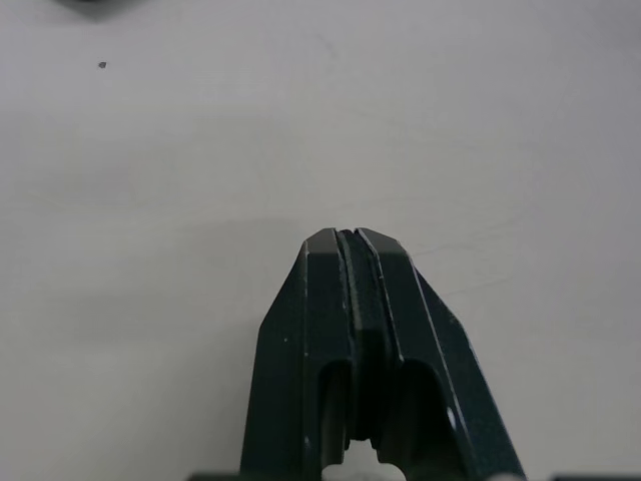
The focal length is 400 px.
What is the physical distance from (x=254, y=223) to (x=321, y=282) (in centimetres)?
6.8

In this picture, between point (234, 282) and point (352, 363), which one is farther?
point (234, 282)

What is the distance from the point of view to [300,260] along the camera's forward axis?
71 millimetres

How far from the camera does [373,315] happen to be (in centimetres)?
6.3

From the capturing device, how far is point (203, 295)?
115 millimetres

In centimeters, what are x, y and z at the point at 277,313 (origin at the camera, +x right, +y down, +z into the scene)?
(-0.7, 1.2, 6.4)

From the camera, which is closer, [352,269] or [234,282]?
[352,269]

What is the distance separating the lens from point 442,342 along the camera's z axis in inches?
2.39

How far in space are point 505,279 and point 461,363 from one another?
0.256ft

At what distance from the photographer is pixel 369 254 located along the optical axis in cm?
7.4

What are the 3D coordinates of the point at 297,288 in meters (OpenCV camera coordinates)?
(-0.004, 0.008, 0.067)

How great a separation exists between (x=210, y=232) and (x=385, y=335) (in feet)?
0.267

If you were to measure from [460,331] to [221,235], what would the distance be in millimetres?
85

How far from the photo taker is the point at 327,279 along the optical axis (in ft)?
0.219

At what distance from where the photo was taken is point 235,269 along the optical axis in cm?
12.1

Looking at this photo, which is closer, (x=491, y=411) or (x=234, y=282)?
(x=491, y=411)

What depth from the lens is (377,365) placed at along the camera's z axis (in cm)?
6.2

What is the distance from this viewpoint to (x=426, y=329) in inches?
2.43

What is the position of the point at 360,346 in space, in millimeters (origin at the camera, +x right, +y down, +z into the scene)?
(6, 16, 61)

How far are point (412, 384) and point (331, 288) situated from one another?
19 mm
